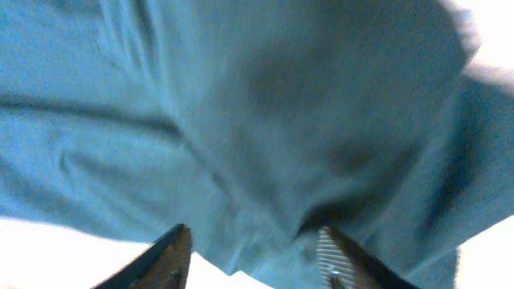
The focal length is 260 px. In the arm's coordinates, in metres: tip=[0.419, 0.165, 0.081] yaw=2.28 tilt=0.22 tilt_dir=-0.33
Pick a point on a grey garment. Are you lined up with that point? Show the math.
Grey garment: at (258, 120)
Where the gripper would land: (280, 130)
Gap right in the image ≈ -0.014 m
Gap up in the image ≈ 0.005 m
Image right, in the arm's axes = (cos(yaw), sin(yaw)) = (cos(2.28), sin(2.28)) = (-0.651, 0.759)
Image up, in the arm's axes = (-sin(yaw), cos(yaw)) = (-0.759, -0.651)
Move = gap right × image right + gap up × image up = -0.014 × (-0.651, 0.759) + 0.005 × (-0.759, -0.651) = (0.005, -0.014) m
New position = tip + move = (0.419, 0.165) + (0.005, -0.014) = (0.424, 0.151) m
Distance to move = √(0.005² + (-0.014)²) = 0.015 m
Lined up (within 0.02 m)? 0.015 < 0.02, so yes
